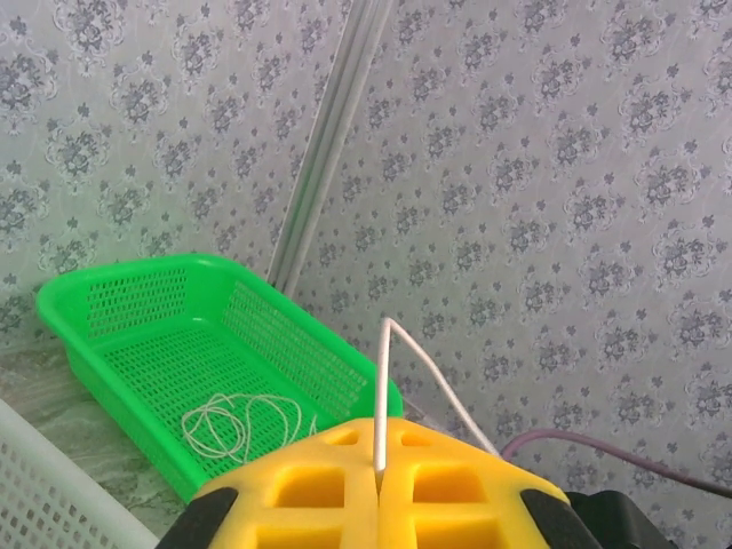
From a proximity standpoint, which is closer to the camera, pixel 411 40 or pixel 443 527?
pixel 443 527

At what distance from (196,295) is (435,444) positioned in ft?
2.05

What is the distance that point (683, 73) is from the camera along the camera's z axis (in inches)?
19.44

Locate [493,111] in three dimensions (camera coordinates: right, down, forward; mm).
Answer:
(167, -225, 614)

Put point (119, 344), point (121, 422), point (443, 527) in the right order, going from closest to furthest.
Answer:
point (443, 527)
point (121, 422)
point (119, 344)

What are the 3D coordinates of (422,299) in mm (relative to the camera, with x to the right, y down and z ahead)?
(82, 38, 722)

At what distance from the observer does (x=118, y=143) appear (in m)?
0.50

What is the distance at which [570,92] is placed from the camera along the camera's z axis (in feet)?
1.83

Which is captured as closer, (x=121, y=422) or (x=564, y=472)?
(x=121, y=422)

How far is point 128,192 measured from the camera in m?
0.54

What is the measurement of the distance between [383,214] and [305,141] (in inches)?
7.02

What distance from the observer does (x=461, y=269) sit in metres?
0.68

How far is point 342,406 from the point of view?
567 mm

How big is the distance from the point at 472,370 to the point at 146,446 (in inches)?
18.05

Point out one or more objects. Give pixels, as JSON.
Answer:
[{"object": "whitish wire", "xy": [381, 389]}]

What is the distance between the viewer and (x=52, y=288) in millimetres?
471

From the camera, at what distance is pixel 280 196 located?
0.77 meters

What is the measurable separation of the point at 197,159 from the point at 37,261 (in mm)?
222
